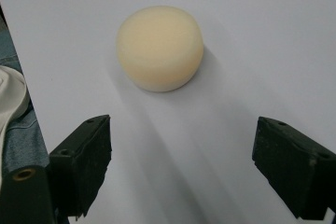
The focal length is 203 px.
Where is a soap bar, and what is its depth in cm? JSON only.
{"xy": [160, 47], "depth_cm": 13.7}
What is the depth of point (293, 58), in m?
0.164
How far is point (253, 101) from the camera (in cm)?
15.2
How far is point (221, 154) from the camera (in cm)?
13.9
